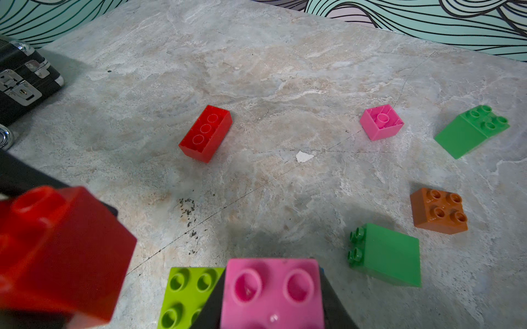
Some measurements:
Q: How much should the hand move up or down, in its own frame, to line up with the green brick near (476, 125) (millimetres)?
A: 35 millimetres up.
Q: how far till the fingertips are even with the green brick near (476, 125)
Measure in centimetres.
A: 12.6 centimetres.
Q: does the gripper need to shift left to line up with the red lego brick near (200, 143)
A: Yes.
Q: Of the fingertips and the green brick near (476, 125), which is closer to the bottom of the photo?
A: The fingertips.
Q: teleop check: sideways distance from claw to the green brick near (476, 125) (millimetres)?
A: 213 millimetres to the right.
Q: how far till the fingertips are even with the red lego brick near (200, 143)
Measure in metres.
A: 0.132 metres.
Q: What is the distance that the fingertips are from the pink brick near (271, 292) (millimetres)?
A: 43 millimetres.
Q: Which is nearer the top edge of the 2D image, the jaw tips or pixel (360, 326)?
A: The jaw tips.
